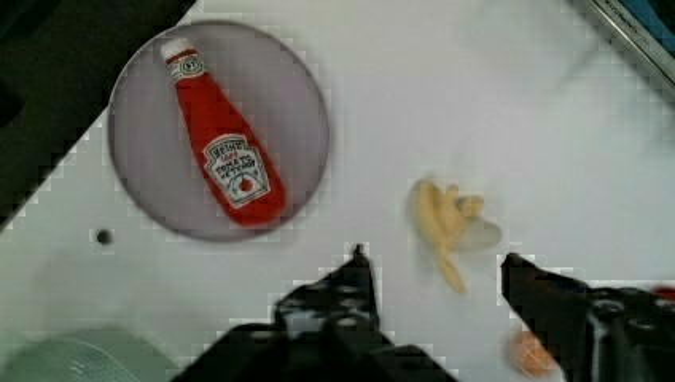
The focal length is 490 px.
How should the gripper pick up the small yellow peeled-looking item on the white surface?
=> Close the fingers gently around its thicker middle so the thin flaps aren't bent or squashed.
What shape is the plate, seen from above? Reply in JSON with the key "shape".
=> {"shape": "round"}
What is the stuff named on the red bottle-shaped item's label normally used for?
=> It is normally used as a condiment to add flavour to food such as fries or burgers.
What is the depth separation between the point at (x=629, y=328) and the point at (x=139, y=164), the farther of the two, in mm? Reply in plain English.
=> The additional distance from the camera to the point at (x=139, y=164), beyond the point at (x=629, y=328), is 405 millimetres.
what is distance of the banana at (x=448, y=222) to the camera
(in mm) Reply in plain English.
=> Along the camera's viewing axis, the banana at (x=448, y=222) is 538 millimetres out.
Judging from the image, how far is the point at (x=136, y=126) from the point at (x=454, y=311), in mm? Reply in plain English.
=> A string stretched from the point at (x=136, y=126) to the point at (x=454, y=311) would measure 393 millimetres.
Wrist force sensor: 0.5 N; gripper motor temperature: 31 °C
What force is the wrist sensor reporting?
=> The wrist sensor is reporting a force of 0.5 N.
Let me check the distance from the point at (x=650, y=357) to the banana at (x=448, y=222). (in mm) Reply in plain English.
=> Straight-line distance, the point at (x=650, y=357) to the banana at (x=448, y=222): 450 millimetres.
